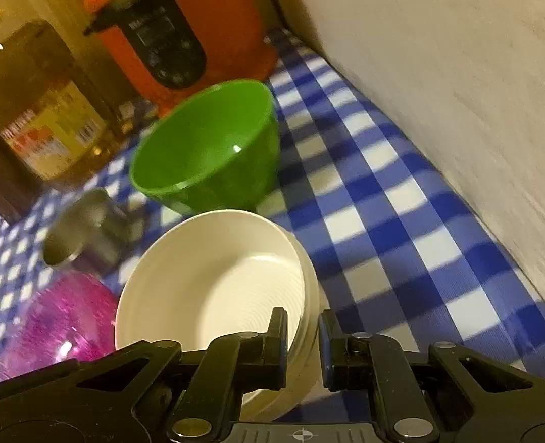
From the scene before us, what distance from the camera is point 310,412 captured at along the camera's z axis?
0.213m

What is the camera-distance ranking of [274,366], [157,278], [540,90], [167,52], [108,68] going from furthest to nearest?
[108,68] > [167,52] > [157,278] > [540,90] > [274,366]

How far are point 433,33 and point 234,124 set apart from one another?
23.2 centimetres

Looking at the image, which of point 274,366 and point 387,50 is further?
point 387,50

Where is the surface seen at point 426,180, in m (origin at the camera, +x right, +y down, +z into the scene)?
(0.123, -0.034, 0.287)

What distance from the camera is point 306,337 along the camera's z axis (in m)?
0.139

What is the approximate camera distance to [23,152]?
0.486m

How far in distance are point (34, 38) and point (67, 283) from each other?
367 mm

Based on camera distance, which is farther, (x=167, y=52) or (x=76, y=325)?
(x=167, y=52)

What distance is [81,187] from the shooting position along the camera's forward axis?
554 millimetres

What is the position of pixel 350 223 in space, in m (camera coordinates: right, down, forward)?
(0.062, 0.002, 0.295)

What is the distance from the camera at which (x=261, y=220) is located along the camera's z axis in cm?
18.2

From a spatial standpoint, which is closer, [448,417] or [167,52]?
[448,417]

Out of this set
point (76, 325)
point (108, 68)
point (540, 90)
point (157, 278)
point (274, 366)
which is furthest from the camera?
point (108, 68)

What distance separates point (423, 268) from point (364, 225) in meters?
0.062

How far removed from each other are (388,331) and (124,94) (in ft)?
2.115

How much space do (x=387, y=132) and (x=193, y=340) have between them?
255 millimetres

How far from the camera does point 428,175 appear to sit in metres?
0.290

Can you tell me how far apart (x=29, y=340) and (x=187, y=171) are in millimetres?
247

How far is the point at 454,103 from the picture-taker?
0.217 metres

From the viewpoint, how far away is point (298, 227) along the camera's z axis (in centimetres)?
31.7

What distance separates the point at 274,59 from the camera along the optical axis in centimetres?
52.1

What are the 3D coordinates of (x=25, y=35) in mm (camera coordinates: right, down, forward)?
(-360, -264, 407)
